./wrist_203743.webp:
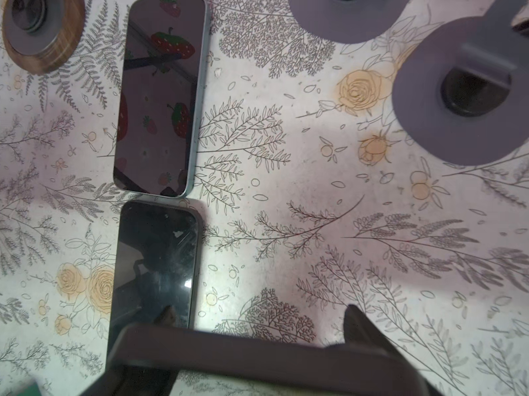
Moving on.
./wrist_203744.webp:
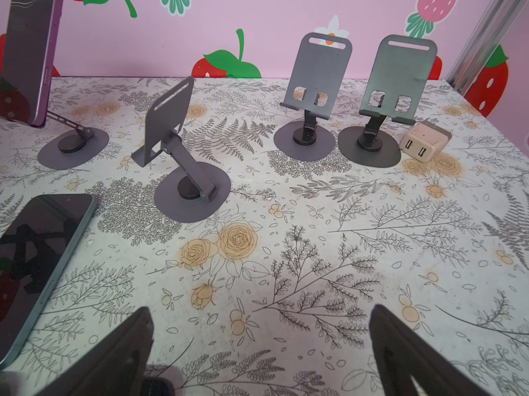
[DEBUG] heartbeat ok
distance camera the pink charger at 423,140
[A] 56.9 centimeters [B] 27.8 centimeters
B
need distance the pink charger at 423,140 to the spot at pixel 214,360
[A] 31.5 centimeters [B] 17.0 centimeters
A
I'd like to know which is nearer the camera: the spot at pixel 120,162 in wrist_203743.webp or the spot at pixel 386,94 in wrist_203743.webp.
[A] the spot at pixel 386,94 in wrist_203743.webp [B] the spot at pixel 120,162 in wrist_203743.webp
A
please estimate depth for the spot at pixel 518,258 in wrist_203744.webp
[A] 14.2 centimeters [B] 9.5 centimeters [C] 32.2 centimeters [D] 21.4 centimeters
D
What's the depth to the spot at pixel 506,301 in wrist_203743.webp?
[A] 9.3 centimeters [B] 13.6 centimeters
B
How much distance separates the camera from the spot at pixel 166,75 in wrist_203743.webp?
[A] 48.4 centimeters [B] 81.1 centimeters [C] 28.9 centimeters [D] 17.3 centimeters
D
